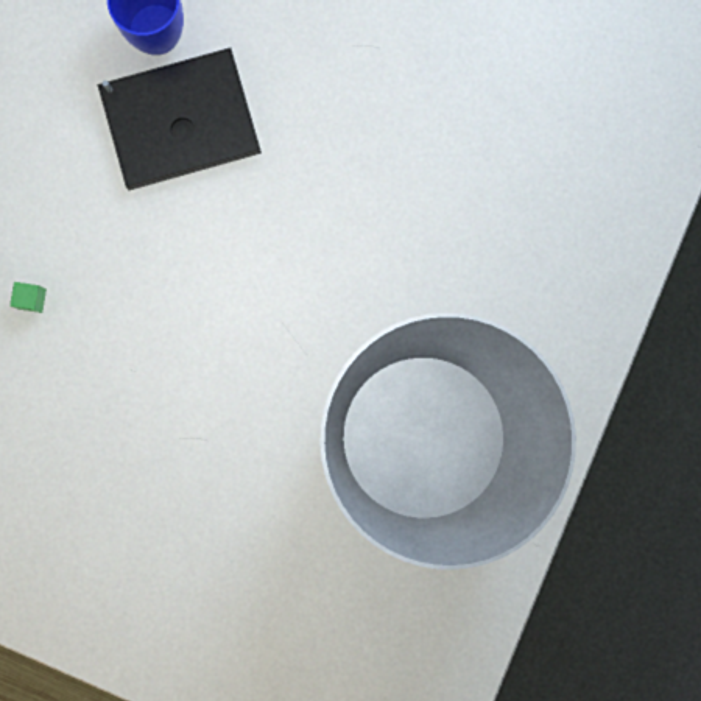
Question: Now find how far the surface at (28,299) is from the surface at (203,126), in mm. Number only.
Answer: 187

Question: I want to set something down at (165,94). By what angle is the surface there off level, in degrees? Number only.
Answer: 0

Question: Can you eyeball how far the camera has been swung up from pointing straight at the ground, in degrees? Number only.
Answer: 6

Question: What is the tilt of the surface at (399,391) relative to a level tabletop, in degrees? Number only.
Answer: 0

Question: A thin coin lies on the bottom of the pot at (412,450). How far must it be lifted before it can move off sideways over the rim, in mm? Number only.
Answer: 128

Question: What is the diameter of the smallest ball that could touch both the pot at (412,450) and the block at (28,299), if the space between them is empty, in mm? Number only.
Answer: 238

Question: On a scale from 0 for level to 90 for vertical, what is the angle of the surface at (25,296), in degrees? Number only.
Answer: 0

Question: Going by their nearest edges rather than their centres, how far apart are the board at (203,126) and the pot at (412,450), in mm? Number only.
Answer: 186

